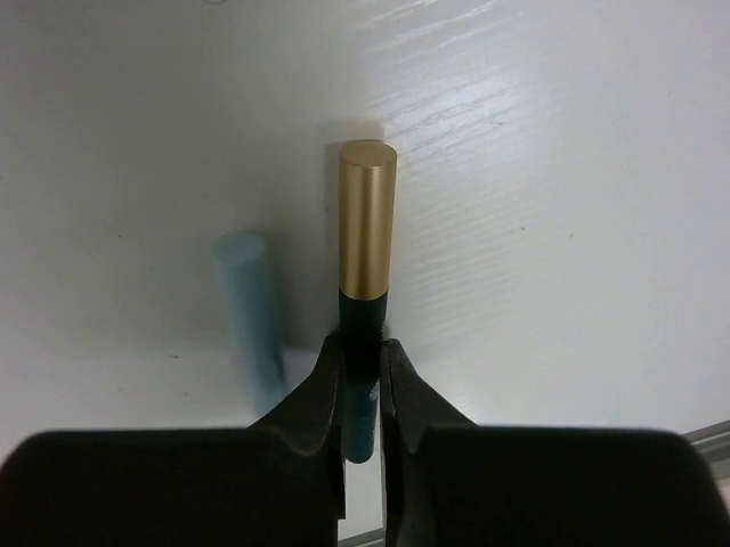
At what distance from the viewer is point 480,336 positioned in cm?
16.1

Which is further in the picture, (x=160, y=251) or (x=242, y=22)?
(x=160, y=251)

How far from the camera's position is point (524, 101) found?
0.346 ft

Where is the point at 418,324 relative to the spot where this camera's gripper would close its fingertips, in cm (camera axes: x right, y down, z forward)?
(1.8, -0.6, 0.2)

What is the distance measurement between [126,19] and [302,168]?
0.044m

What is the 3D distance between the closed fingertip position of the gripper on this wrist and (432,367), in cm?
3.4

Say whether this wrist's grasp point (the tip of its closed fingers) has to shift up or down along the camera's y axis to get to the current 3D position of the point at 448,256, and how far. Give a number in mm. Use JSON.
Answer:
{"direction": "up", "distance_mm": 28}

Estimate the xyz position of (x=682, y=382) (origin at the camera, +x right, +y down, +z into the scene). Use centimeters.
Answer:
(14.8, 4.9, 21.3)

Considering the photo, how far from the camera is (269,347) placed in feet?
0.473

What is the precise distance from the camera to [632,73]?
0.106 metres

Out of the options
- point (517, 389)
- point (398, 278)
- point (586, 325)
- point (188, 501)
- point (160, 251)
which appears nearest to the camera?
point (188, 501)

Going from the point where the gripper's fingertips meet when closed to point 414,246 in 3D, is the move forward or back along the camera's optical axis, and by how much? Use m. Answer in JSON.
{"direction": "back", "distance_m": 0.020}

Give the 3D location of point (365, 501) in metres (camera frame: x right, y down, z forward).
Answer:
(-0.004, 0.119, 0.238)

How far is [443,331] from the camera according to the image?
0.156 metres

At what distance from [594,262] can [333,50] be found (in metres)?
0.106

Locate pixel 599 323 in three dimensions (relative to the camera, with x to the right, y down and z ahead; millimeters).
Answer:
(85, 17, 169)

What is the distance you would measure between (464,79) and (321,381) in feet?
0.247

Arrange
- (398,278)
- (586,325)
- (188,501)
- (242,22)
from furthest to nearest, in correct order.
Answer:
(586,325)
(398,278)
(242,22)
(188,501)

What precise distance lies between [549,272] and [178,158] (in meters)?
0.114

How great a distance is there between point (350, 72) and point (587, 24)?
53 millimetres

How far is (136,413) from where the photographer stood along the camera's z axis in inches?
6.15

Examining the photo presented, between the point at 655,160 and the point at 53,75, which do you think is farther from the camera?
the point at 655,160

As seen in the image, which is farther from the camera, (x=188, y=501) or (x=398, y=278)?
(x=398, y=278)

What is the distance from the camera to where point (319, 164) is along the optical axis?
107 mm

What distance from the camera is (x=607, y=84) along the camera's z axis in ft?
0.349

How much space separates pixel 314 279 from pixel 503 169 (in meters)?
0.060

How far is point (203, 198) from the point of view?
0.108 metres
